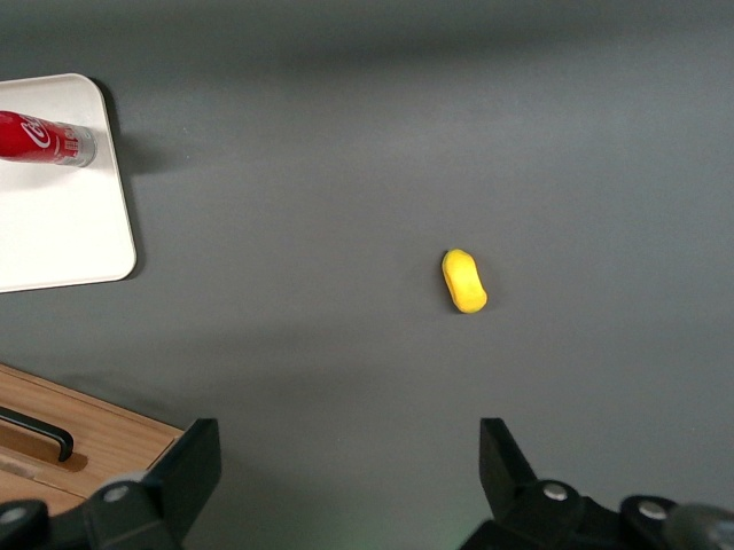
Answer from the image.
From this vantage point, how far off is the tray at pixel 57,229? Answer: Approximately 59.3 centimeters.
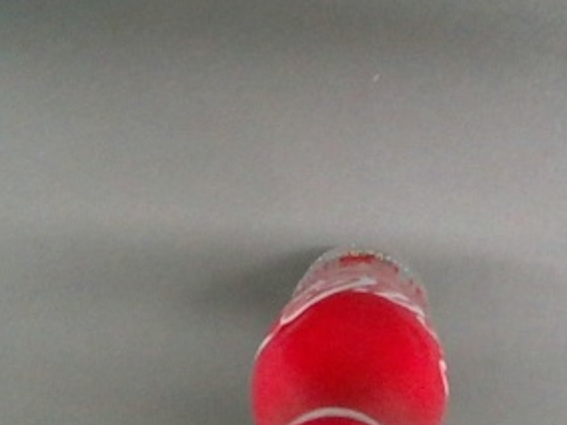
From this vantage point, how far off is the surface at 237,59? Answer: Approximately 34.8 centimeters.
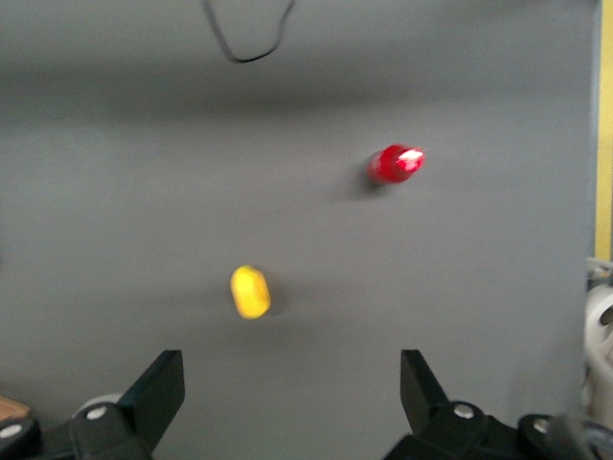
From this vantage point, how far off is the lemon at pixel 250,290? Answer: Approximately 56.8 centimeters.
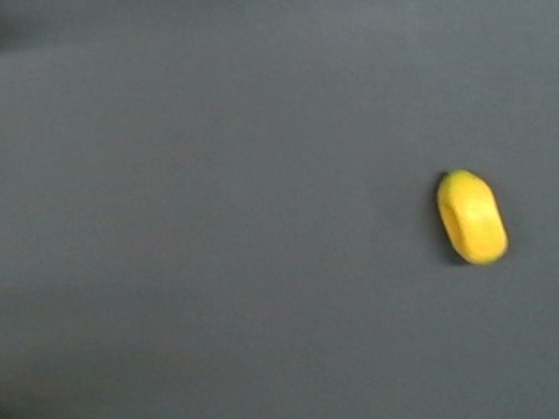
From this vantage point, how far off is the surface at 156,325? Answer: Approximately 64.3 centimeters.
